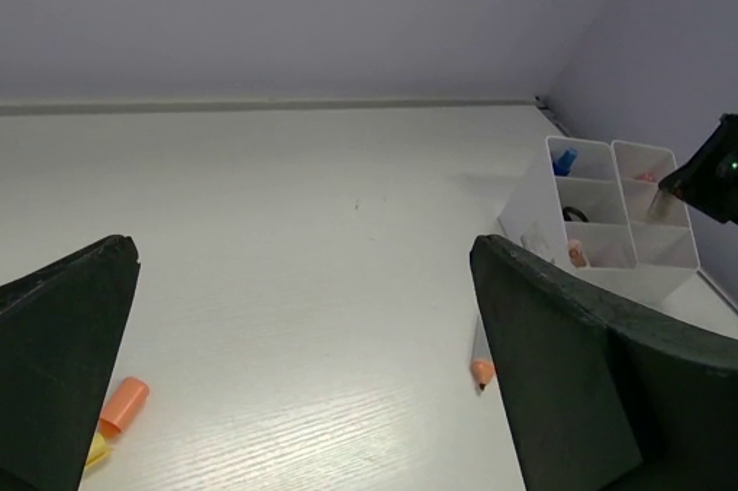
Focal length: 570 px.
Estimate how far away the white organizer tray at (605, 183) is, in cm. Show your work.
True size ≈ 22.3 cm
Edges: (531, 167), (697, 250)
Size in the image = sqrt((697 - 531)^2 + (250 - 167)^2) = 186 px
Depth = focal length * true size / size in the image = 570 * 22.3 / 186 = 68.3 cm
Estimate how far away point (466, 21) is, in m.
0.862
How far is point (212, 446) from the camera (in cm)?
44.3
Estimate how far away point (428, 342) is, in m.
0.571
